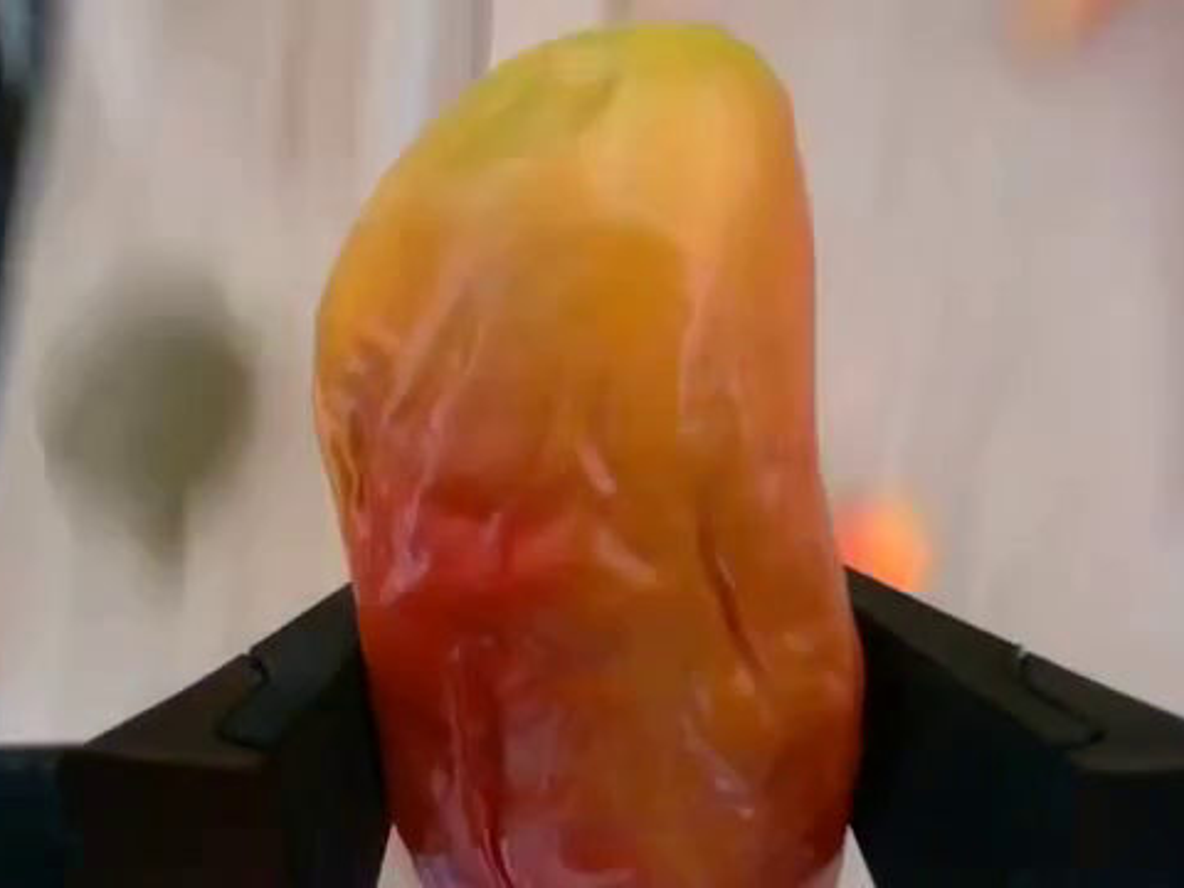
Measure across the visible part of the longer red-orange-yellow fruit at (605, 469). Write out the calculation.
Physical span ~ 4.6 cm
Opposite edges: (337, 502), (815, 445)
Span in the image = sqrt((815 - 337)**2 + (502 - 445)**2) = 481 px
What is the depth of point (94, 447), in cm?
28.4
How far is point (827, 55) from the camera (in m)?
0.236
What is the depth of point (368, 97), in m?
0.276
